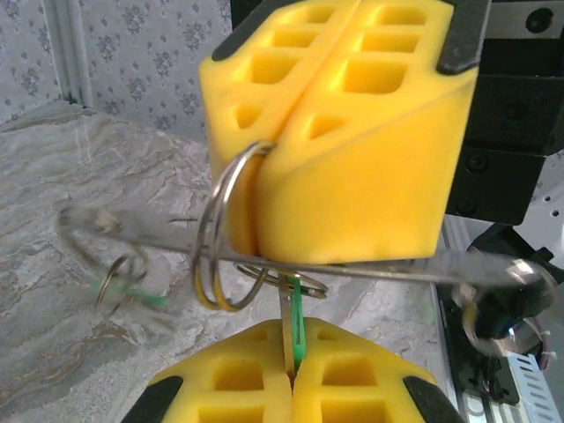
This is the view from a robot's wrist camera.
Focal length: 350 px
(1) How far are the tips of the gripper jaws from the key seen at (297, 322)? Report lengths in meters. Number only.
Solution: 0.023
